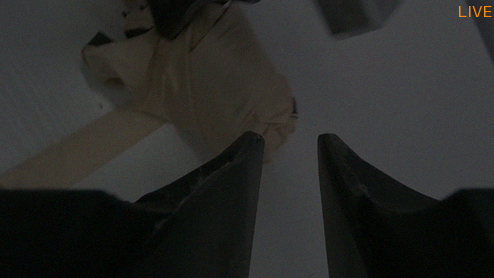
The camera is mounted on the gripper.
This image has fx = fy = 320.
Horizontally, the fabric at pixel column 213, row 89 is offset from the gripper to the left.
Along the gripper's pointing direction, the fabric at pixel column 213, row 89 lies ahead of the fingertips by 3 inches.
